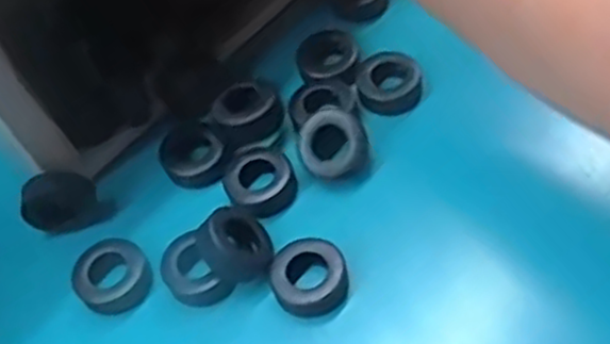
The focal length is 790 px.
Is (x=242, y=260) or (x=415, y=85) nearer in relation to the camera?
(x=242, y=260)

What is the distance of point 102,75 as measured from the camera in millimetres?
468

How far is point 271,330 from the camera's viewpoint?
385 millimetres

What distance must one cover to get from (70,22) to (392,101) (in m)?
0.190

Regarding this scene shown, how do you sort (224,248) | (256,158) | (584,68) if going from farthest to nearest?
1. (256,158)
2. (224,248)
3. (584,68)

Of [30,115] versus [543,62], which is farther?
[30,115]

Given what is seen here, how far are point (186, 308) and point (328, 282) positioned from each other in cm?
7.6

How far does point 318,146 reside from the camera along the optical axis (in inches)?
16.63

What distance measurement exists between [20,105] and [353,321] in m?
0.195

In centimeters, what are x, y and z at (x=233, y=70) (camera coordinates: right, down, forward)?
(-4.4, -6.2, 48.8)

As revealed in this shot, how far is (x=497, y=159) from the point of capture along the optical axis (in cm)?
43.1

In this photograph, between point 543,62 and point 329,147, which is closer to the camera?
point 543,62

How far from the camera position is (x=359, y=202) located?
41.4cm

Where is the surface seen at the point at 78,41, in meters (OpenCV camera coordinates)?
(-0.130, -0.075, 0.464)

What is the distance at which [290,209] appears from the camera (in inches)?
16.38

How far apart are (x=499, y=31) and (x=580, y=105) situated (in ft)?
0.155

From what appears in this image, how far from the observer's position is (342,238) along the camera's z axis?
15.75 inches

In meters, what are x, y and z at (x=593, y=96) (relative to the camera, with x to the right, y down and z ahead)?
(0.117, -0.031, 0.315)

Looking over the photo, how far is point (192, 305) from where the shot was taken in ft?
1.309

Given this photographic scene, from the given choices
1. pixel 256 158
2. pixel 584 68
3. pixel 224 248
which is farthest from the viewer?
pixel 256 158

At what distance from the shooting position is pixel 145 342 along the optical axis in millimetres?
395

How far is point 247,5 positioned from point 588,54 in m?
0.242
